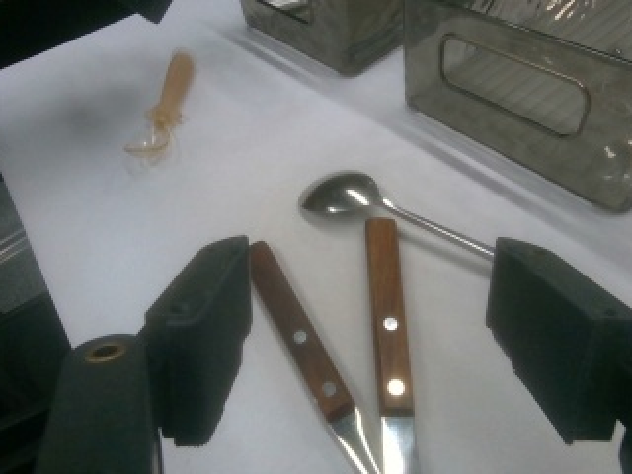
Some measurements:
The distance from the camera to the surface at (x=413, y=380) is 17.7 cm.
As the crow flies, the surface at (x=101, y=253) to the shiny metal spoon at (x=348, y=196) is 14.7 cm.
The range from the camera to the shiny metal spoon at (x=348, y=196) is 23.5 cm.
The camera sees the surface at (x=421, y=269) at a depth of 20.9 cm.
